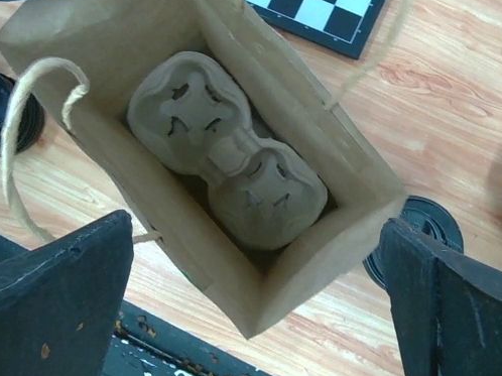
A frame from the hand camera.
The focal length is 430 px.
to reach the paper bag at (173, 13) do the jaws go right? Return a boolean.
false
How far in the gripper's pointing direction does the paper bag lie beyond the fingertips in m?
0.182 metres
